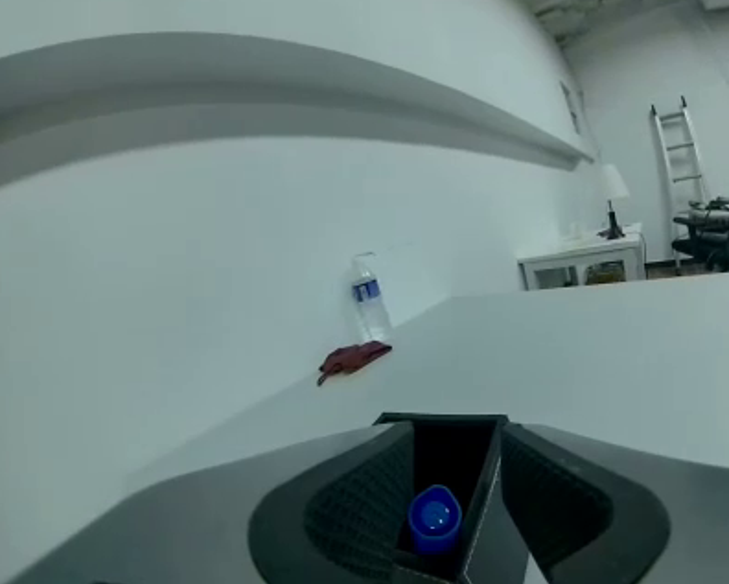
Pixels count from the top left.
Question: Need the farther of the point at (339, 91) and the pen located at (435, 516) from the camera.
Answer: point at (339, 91)

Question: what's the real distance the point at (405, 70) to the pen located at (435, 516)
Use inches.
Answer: 34.1

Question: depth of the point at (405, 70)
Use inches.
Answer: 24.8

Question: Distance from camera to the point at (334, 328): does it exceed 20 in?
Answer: Yep.

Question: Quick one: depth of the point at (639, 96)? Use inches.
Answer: 64.4

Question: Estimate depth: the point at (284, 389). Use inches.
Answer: 23.3

